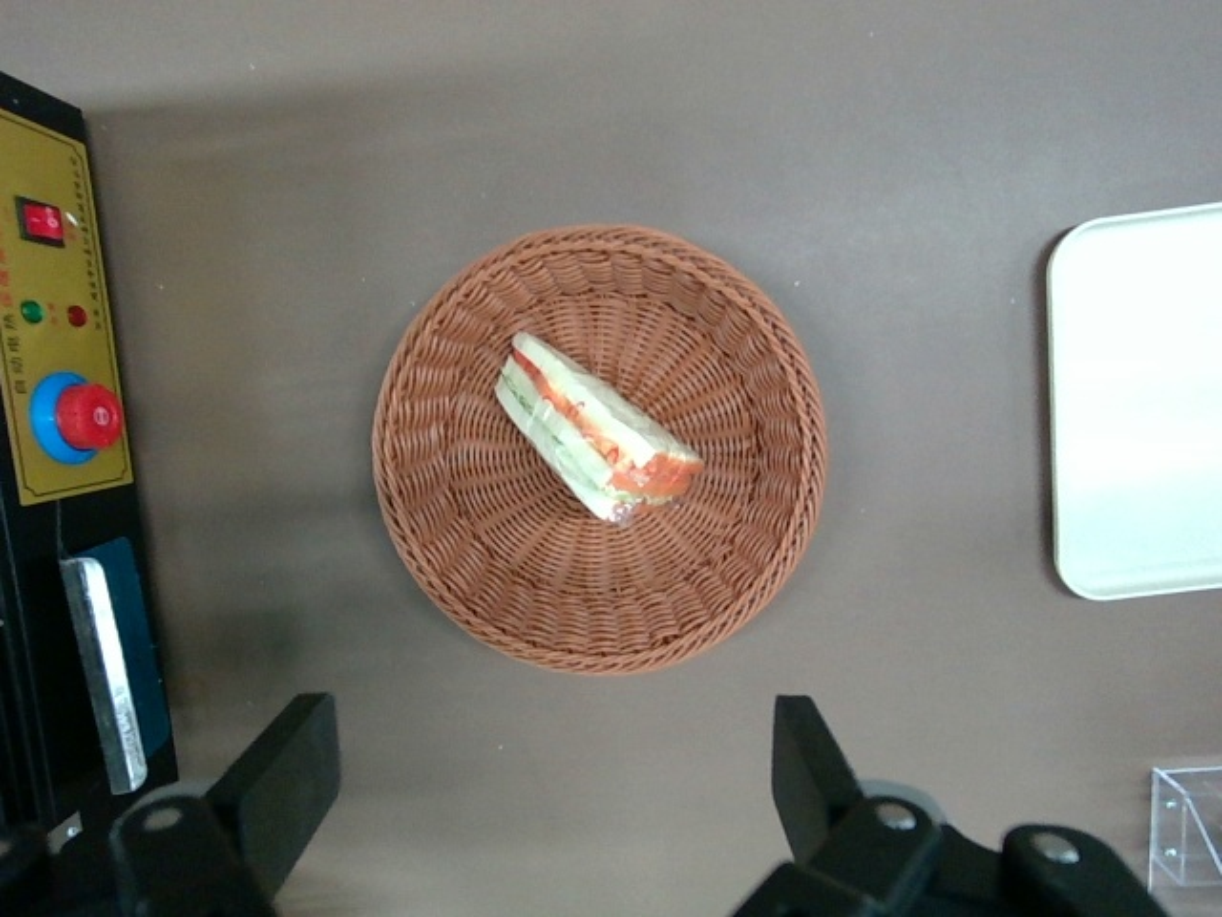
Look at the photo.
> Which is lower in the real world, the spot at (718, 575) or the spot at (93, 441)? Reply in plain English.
The spot at (718, 575) is lower.
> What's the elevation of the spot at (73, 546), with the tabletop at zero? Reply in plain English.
Its height is 8.8 centimetres.
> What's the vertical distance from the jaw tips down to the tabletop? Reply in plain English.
The drop is 37.3 centimetres.
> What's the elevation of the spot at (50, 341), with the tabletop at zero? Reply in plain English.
Its height is 8.0 centimetres.
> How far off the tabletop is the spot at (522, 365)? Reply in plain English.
Its height is 4.5 centimetres.
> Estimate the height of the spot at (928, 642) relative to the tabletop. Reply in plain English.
It's 0.0 centimetres up.
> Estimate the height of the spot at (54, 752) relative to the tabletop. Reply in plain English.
It's 13.4 centimetres up.
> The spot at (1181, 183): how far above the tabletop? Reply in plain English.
It's 0.0 centimetres up.
